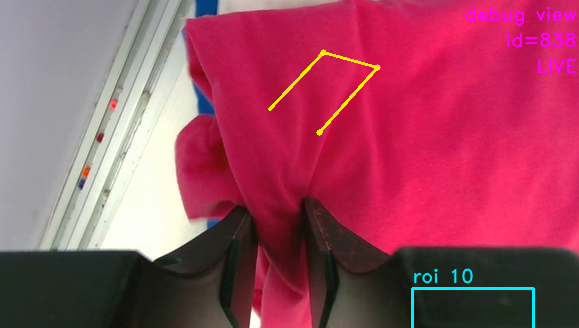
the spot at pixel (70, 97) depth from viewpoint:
0.249m
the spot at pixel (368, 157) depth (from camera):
0.157m
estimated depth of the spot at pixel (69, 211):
0.292m
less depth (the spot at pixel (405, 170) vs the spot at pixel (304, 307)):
The spot at pixel (304, 307)
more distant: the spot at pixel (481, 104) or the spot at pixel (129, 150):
The spot at pixel (129, 150)
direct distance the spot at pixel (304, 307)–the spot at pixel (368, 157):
0.077m
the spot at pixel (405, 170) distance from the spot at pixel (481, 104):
0.060m
